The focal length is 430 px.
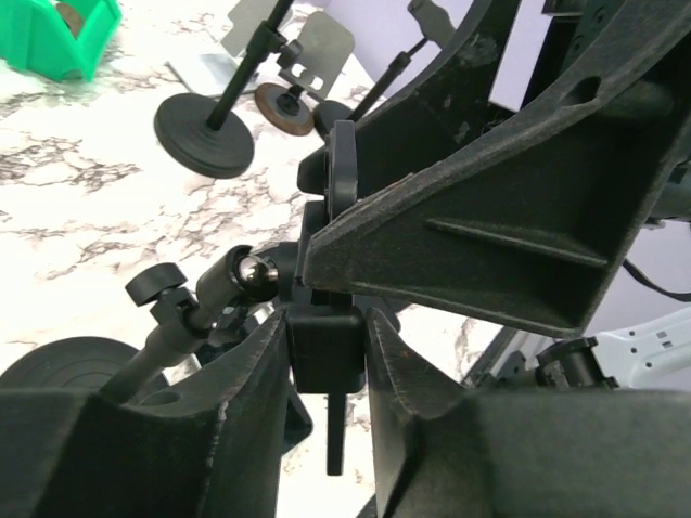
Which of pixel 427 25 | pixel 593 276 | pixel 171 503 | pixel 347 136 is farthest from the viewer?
pixel 427 25

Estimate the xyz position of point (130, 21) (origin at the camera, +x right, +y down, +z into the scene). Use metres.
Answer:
(-0.258, -0.286, 0.511)

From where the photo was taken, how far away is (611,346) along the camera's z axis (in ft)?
1.468

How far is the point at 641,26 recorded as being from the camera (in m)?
0.092

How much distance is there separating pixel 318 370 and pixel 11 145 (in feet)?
1.184

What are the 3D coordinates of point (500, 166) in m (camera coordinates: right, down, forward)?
(0.039, -0.023, 0.107)

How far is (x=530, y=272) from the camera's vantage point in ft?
0.398

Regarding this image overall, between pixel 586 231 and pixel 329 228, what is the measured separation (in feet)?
0.229

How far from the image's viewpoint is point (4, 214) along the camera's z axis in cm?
31.8

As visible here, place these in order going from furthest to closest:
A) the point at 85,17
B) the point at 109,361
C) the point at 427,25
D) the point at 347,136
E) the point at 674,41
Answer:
the point at 427,25
the point at 85,17
the point at 109,361
the point at 347,136
the point at 674,41

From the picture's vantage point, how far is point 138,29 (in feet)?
1.676

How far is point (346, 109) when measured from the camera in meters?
0.690

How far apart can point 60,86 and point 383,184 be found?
383mm

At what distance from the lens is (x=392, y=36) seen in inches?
32.96

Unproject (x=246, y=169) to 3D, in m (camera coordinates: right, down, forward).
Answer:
(-0.115, -0.104, 0.498)

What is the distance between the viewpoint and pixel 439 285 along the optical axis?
122 millimetres

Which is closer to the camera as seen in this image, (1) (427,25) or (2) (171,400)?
(2) (171,400)

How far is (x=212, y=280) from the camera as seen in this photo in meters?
0.173

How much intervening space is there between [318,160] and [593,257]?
111 millimetres

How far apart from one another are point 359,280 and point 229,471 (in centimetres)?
6.5

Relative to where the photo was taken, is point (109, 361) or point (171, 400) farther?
point (109, 361)

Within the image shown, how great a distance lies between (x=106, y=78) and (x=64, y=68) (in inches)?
2.14
